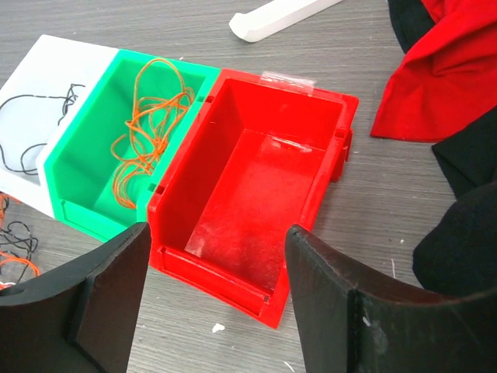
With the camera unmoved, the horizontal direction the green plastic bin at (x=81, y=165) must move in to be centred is right.
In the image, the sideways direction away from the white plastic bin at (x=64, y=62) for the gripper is right.
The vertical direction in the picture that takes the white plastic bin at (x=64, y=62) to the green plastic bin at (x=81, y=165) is down.
